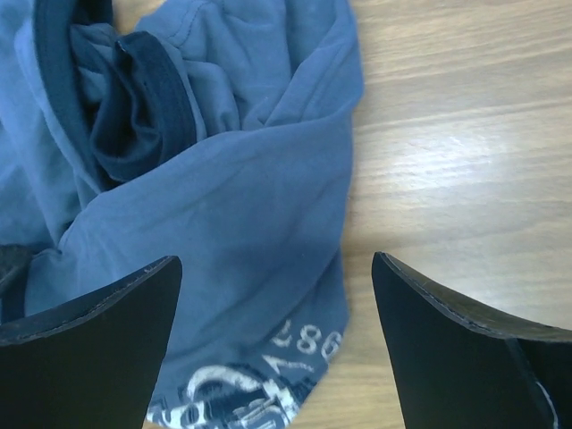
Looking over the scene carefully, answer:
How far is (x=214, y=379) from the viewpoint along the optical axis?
0.196m

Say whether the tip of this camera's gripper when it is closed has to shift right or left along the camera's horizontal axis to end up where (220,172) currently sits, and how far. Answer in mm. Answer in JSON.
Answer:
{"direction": "left", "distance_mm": 27}

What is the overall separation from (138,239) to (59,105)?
0.078 metres

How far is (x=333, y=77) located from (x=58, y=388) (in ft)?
0.568

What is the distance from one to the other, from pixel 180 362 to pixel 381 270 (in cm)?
12.6

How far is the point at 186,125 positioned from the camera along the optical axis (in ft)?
0.563

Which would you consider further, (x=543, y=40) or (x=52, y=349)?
(x=543, y=40)

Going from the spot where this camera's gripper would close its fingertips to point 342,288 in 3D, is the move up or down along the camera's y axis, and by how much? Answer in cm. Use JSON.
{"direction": "down", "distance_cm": 2.2}

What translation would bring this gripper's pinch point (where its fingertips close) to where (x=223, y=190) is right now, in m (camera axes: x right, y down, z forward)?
(-0.025, -0.032, 0.021)

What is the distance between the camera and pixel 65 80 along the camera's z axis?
0.564ft

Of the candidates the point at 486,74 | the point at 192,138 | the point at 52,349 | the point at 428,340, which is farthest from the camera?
the point at 486,74

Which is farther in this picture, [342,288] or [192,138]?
[342,288]

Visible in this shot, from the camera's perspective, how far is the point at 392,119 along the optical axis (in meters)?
0.206

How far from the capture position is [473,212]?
200 millimetres

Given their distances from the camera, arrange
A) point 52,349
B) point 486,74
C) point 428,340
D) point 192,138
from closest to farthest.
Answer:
1. point 52,349
2. point 428,340
3. point 192,138
4. point 486,74

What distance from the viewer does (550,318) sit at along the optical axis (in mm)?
196

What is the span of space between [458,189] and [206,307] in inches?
6.09

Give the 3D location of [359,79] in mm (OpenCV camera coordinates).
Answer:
(39, -75, 191)

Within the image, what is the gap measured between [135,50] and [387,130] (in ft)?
0.460

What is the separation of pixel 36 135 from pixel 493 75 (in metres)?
0.251

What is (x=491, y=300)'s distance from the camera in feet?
0.660

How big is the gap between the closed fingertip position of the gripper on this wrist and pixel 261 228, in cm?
3.4

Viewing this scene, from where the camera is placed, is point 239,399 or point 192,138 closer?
point 192,138

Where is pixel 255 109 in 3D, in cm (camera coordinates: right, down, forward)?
(-1.8, -5.9, 19.5)

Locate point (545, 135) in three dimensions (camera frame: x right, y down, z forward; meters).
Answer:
(0.141, -0.045, 0.191)

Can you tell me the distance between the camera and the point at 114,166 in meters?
0.166

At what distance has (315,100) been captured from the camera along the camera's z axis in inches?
7.25
